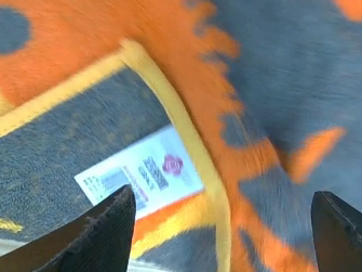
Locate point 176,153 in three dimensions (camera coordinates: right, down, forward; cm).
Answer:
(-0.1, 0.8, 19.1)

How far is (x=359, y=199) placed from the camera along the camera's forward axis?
21.6 centimetres

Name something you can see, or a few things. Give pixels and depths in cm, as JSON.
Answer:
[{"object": "white label", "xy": [138, 174], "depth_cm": 19.3}]

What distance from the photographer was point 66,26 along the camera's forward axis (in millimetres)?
168

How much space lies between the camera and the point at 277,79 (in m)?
0.186

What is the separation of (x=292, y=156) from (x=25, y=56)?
12.3 centimetres

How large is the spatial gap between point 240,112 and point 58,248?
11.3 cm

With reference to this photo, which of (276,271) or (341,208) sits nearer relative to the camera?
(341,208)

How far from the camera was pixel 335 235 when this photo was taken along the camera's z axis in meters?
0.111

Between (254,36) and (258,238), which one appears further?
(258,238)

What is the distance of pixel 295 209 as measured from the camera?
211 mm

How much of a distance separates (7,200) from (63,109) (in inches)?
1.90

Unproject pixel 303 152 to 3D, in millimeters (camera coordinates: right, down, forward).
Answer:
(60, 8, 201)

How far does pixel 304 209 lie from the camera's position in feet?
0.697

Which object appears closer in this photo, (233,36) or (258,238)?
(233,36)

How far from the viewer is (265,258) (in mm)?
217

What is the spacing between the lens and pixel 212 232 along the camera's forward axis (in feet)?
0.683

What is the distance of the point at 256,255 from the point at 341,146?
70 mm
